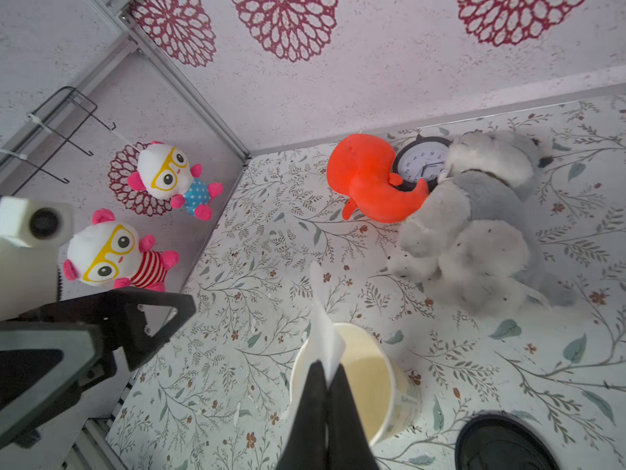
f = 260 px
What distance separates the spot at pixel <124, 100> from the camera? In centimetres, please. Around 62.5 cm
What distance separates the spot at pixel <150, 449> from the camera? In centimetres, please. Around 48.7 cm
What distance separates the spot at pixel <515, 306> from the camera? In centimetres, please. Around 25.1 cm
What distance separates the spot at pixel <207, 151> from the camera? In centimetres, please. Around 79.9 cm
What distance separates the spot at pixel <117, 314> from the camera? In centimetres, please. Around 23.1 cm
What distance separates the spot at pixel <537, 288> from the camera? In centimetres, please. Around 24.6 cm
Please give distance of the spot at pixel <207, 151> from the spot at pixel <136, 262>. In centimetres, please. Around 36.9 cm
